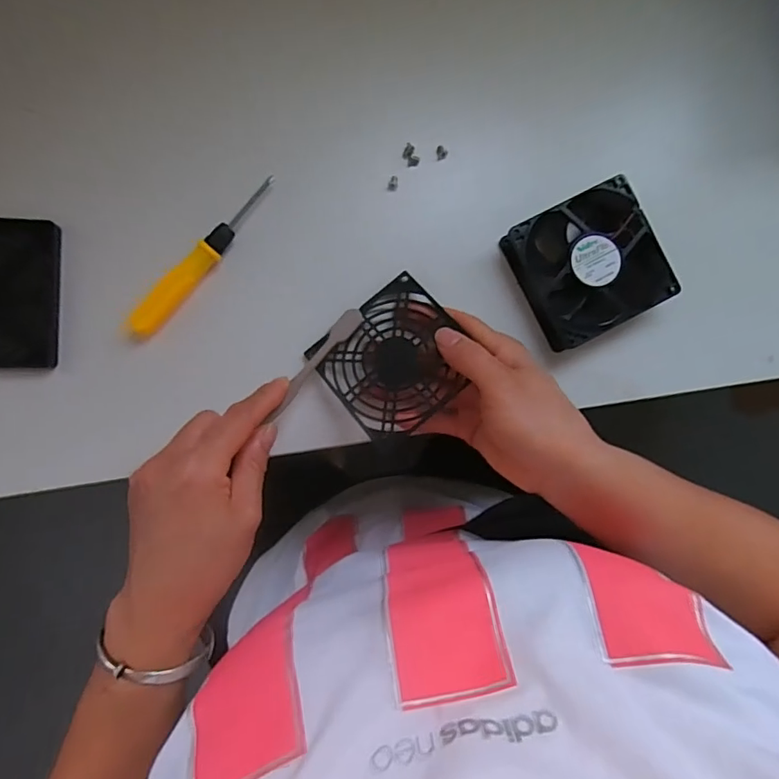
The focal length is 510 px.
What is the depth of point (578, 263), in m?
0.347
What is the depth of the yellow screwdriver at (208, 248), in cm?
34.1
